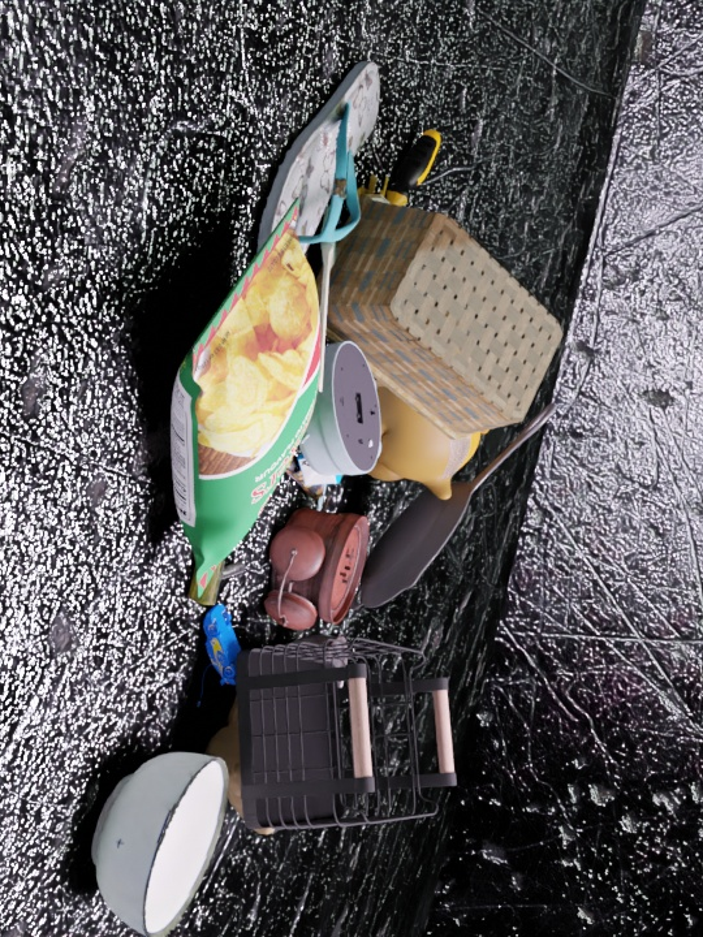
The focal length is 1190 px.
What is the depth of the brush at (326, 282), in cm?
104.7
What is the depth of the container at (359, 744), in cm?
113.4
